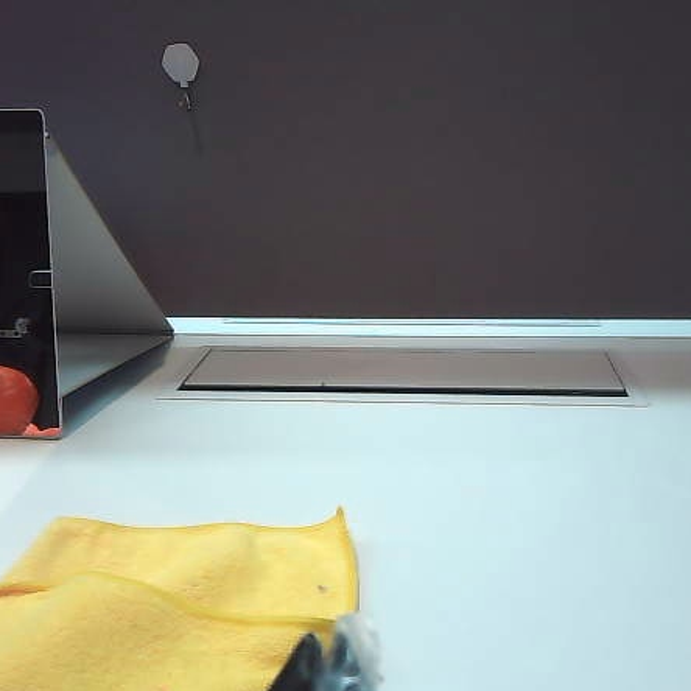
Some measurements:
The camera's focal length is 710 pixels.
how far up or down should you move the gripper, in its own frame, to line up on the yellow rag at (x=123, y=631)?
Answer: down by 6.8 in
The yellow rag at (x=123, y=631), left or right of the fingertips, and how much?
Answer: left by 4.3 in
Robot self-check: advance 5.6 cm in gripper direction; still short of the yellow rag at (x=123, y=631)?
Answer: yes
